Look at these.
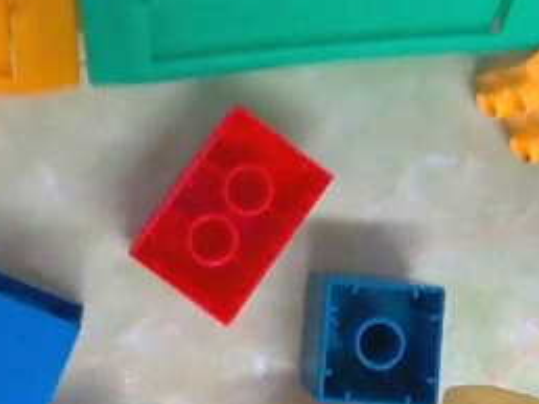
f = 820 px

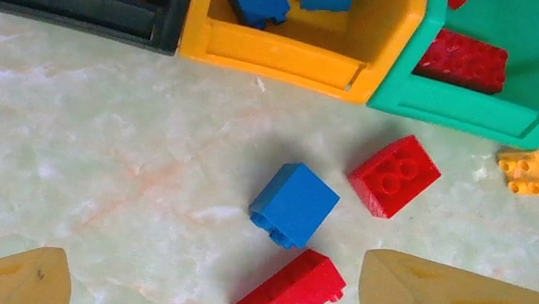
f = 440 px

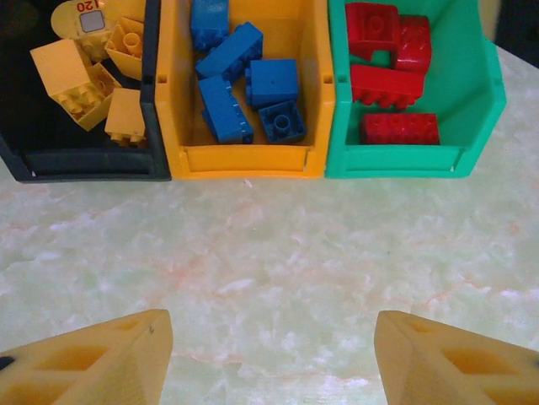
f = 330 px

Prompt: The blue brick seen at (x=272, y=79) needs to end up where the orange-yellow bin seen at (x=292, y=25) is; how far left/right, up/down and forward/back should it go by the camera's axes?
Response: right 2 cm, up 7 cm, forward 5 cm

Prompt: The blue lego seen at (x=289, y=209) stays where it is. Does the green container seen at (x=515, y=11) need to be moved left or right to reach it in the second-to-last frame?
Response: left

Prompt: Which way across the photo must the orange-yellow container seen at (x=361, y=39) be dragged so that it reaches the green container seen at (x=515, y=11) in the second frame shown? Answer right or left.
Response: right

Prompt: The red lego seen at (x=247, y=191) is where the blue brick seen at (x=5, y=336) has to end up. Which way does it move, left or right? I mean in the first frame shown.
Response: right

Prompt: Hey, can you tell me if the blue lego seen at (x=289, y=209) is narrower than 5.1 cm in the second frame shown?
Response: yes

